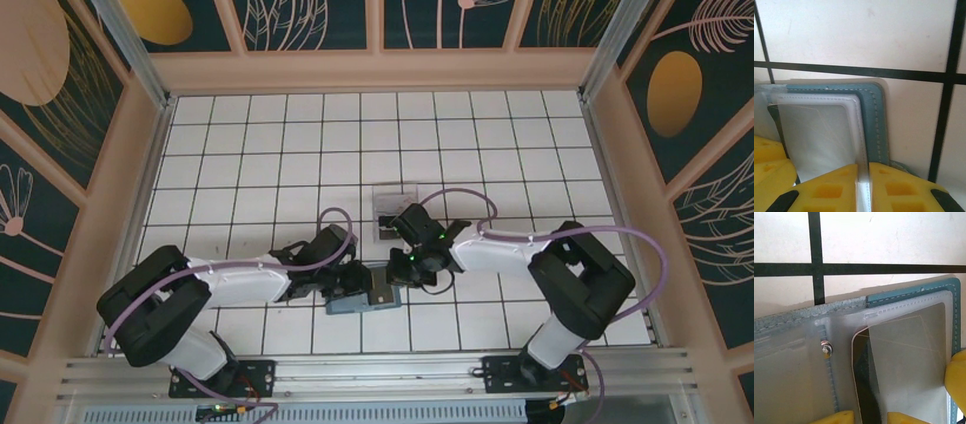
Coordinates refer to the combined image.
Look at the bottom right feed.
Query: Tell me how to nudge the arm so it's aiming right at the black credit card near (x=864, y=390). Give it in centimeters.
Result: left 0.3, then up 1.1
Query: What's the left-right separation from the fingertips to the pale sleeve leaf near (x=908, y=361)? Give it in centimeters.
Result: right 1.8
Query: In the wrist-mounted camera's frame, is an up or a down shift needed to point at the pale sleeve leaf near (x=908, y=361)?
Result: up
Query: If the gripper moves 0.9 centimetres in the direction it points, is it still short of the pale sleeve leaf near (x=908, y=361), or not?
Result: Yes
Query: If we only count the gripper's forward direction, how far is the black credit card near (x=864, y=390) from the fingertips? Give it in centimeters. Digits only.
Result: 0.6
